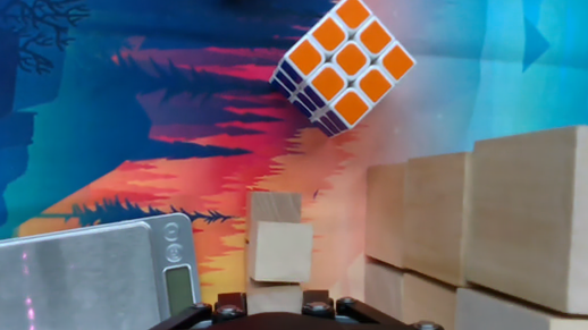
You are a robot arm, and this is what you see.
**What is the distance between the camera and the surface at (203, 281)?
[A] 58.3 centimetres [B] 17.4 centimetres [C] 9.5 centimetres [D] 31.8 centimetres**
D

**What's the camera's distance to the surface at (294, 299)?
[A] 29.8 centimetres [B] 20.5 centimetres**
A

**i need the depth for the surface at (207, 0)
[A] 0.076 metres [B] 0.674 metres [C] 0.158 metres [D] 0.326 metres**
D

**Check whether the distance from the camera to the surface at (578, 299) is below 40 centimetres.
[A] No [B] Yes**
B

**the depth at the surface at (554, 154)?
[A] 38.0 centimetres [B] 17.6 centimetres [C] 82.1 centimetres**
B

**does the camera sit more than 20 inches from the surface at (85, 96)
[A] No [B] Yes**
A

